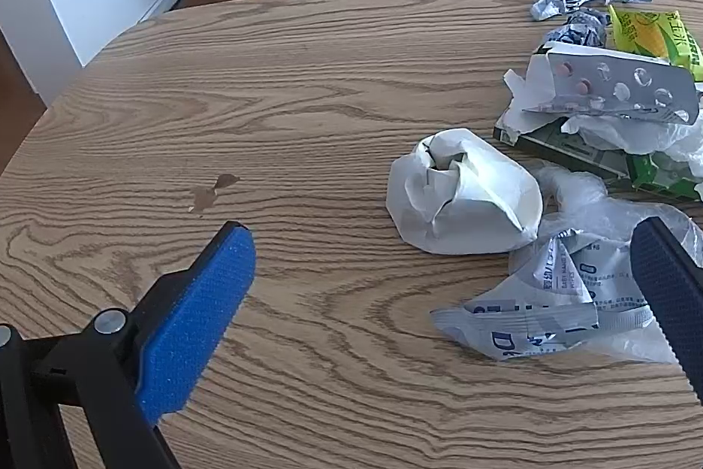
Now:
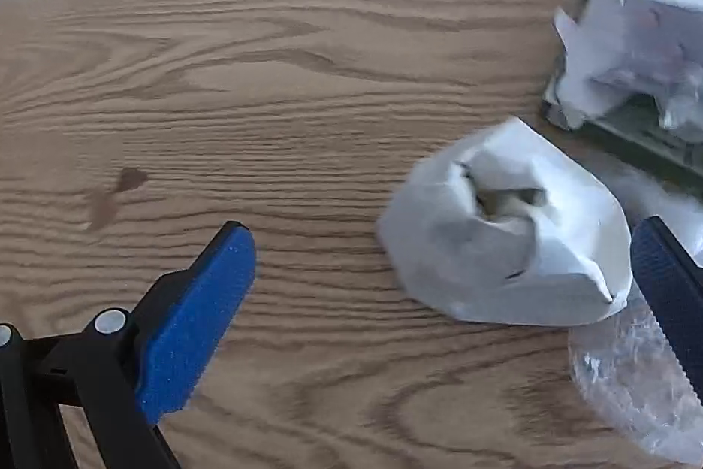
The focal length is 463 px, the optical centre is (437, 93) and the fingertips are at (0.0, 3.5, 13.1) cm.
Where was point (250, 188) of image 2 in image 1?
[307, 183]
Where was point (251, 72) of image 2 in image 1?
[311, 118]
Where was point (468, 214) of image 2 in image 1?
[426, 168]
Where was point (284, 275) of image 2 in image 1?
[324, 231]
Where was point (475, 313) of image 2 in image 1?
[440, 246]
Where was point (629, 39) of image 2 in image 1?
[556, 85]
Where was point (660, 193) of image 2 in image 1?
[565, 174]
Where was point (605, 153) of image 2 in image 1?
[541, 160]
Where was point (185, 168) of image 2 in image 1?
[264, 173]
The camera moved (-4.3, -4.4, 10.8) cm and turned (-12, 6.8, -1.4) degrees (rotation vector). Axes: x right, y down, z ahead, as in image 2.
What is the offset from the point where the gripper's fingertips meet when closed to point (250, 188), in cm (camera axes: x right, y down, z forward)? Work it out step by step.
In image 1: (307, 183)
Lens distortion: noticeable, but triangulation still works here
Without the rotation = (307, 183) rotated by (12, -6.8, 1.4) degrees = (247, 83)
Disparity in y = 83 − 188 = -105 px
Pixels from centre = 83 − 93 = -10 px
Depth = (focal length × move down − pixels from centre × move ahead) / disparity = (463 × (-4.4) − (-10) × 10.8) / (-105) = (-2037.2 − (-108)) / (-105) = -1929.2 / (-105) = 18.4 cm
Right of the camera ≈ -8.0 cm
Down from the camera ≈ 4.1 cm
Offset = (right, down, depth) − fingertips = (-8.0, 4.1, 18.4) − (0.0, 3.5, 13.1) = (-8.0, 0.6, 5.3) cm
Between the fingers? no
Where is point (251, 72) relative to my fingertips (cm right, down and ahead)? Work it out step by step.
In image 1: (311, 118)
Lens distortion: small
Without the rotation = (311, 118) rotated by (12, -6.8, 1.4) degrees = (248, 15)
Disparity in y = 15 − 72 = -57 px
Pixels from centre = 15 − 93 = -78 px
Depth = (focal length × move down − pixels from centre × move ahead) / disparity = (463 × (-4.4) − (-78) × 10.8) / (-57) = (-2037.2 − (-842.4)) / (-57) = -1194.8 / (-57) = 21.0 cm
Right of the camera ≈ -9.0 cm
Down from the camera ≈ -1.0 cm
Offset = (right, down, depth) − fingertips = (-9.0, -1.0, 21.0) − (0.0, 3.5, 13.1) = (-9.0, -4.5, 7.9) cm
Between the fingers? no
